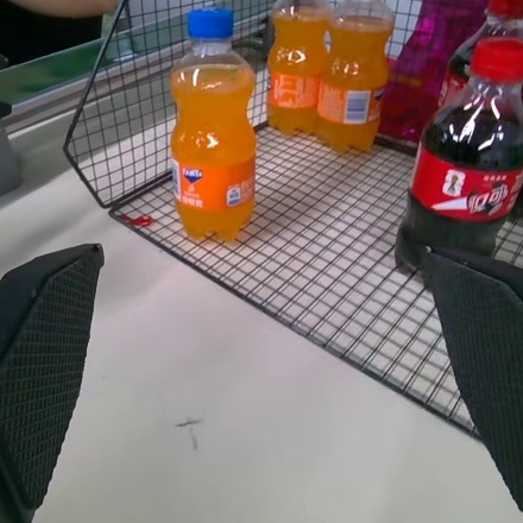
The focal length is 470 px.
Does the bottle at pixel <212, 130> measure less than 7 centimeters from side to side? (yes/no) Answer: yes
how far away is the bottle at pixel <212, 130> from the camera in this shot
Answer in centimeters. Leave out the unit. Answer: 31.4
